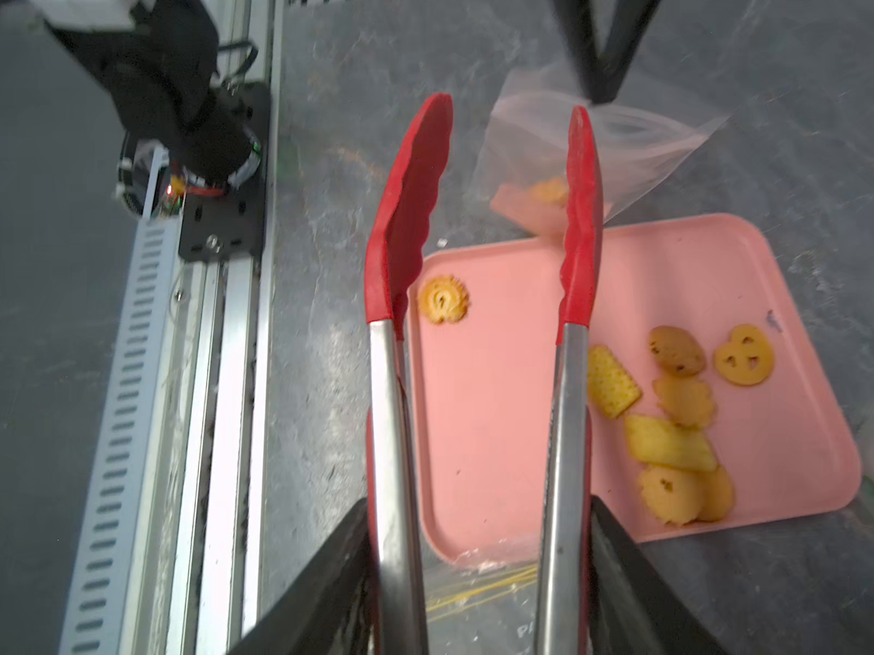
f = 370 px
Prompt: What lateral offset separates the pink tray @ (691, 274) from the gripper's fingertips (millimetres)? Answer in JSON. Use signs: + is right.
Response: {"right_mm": 178}

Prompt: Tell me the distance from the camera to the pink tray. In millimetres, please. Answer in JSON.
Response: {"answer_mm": 314}

